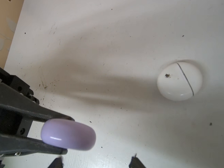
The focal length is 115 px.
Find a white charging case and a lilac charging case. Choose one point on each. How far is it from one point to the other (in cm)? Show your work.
White charging case: pixel (179, 81), depth: about 14.9 cm
Lilac charging case: pixel (68, 136), depth: about 9.3 cm
Offset across the image: about 13.9 cm
Depth offset = 14.9 - 9.3 = 5.6 cm
Straight-line distance = sqrt(offset across the image^2 + depth offset^2) = sqrt(13.9^2 + 5.6^2) = 15.0 cm
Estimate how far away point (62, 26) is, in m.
0.349
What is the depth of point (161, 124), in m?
0.168
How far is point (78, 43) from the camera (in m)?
0.295
